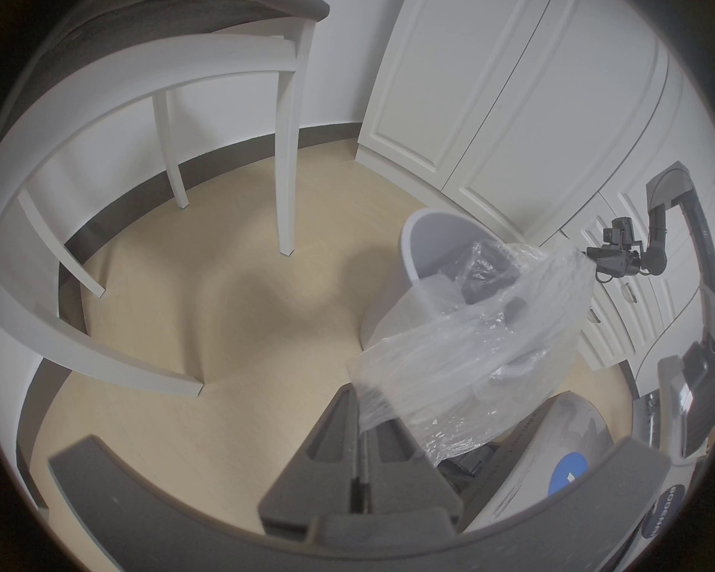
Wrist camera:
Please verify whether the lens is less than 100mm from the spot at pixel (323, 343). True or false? false
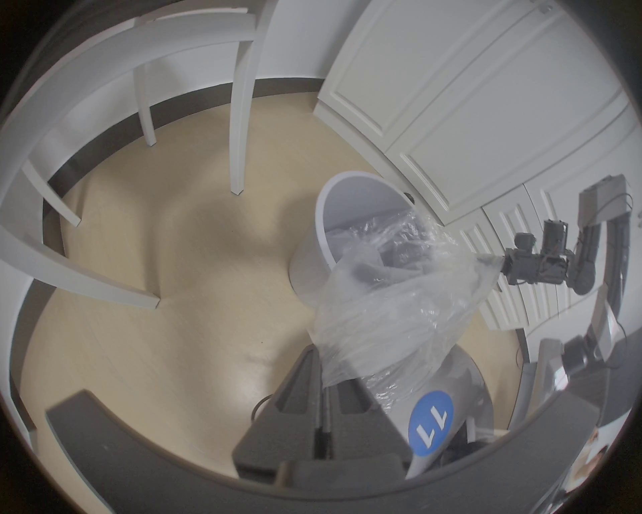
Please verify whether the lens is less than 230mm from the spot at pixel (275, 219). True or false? false
